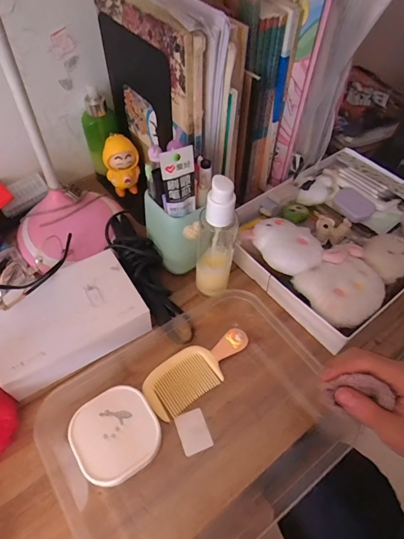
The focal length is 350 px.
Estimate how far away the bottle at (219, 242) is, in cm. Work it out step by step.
Edge pixels: (222, 175), (213, 295)
Real size ≈ 13.7 cm
Apparent size = sqrt((222 - 213)^2 + (295 - 175)^2) = 120 px
Distance from the camera = focal length * real size / apparent size = 350 * 13.7 / 120 = 40.0 cm
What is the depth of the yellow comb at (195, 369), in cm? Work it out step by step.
Edge pixels: (150, 405), (244, 332)
Real size ≈ 13.6 cm
Apparent size = sqrt((244 - 150)^2 + (405 - 332)^2) = 119 px
Distance from the camera = focal length * real size / apparent size = 350 * 13.6 / 119 = 40.0 cm
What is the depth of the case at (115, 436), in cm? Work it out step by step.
Edge pixels: (76, 461), (154, 413)
Real size ≈ 9.1 cm
Apparent size = sqrt((154 - 76)^2 + (461 - 413)^2) = 92 px
Distance from the camera = focal length * real size / apparent size = 350 * 9.1 / 92 = 34.6 cm
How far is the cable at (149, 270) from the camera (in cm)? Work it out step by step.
Edge pixels: (113, 215), (188, 343)
Real size ≈ 18.9 cm
Apparent size = sqrt((188 - 113)^2 + (343 - 215)^2) = 148 px
Distance from the camera = focal length * real size / apparent size = 350 * 18.9 / 148 = 44.7 cm
